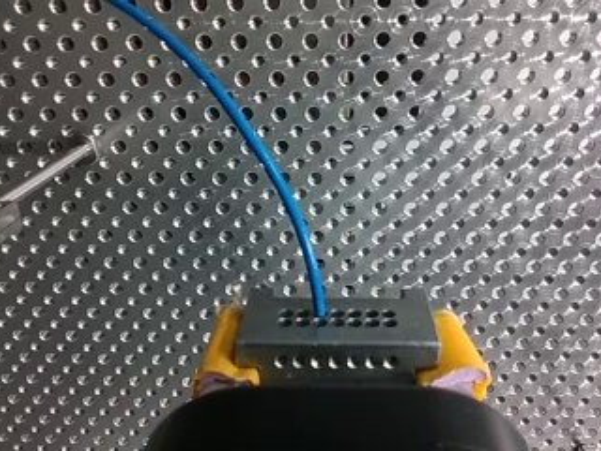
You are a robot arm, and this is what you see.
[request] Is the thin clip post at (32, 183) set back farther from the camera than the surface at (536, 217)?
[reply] no
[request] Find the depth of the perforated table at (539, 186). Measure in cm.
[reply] 33.8
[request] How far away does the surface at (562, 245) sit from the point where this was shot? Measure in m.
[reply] 0.351
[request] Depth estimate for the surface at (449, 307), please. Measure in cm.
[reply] 37.9
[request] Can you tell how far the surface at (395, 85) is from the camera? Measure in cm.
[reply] 32.3
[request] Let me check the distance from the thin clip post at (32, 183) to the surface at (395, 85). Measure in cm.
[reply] 20.0
